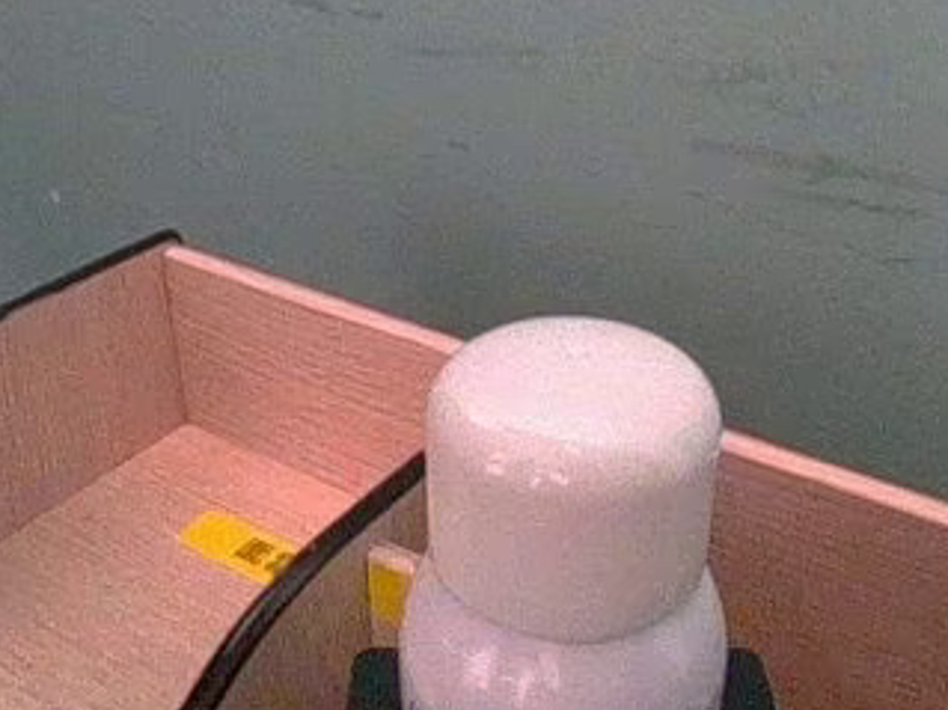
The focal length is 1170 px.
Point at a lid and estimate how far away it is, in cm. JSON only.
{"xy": [575, 432], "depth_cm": 12.0}
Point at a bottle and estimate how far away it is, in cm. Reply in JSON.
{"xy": [560, 631], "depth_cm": 12.7}
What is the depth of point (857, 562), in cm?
22.0
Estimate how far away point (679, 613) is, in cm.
13.4
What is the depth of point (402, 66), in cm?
34.6
